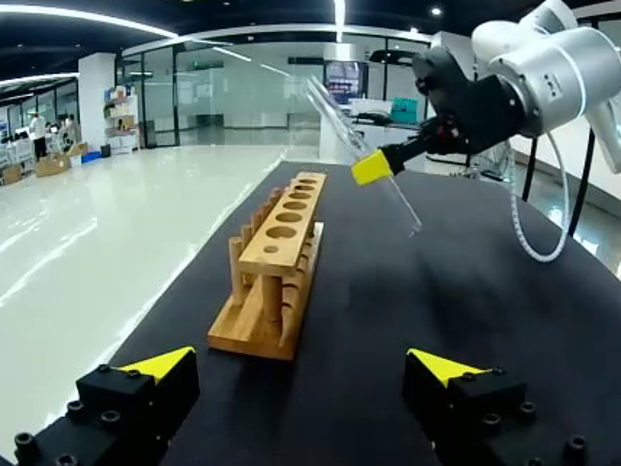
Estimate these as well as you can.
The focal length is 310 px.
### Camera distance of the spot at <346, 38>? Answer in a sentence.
The spot at <346, 38> has a depth from the camera of 5.16 m.

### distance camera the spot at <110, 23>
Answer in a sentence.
The image puts the spot at <110, 23> at a depth of 3.44 m.

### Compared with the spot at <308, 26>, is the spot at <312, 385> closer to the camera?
Yes

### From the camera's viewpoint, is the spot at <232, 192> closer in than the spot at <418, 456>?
No

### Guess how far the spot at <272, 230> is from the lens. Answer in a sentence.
The distance between the lens and the spot at <272, 230> is 0.25 m.

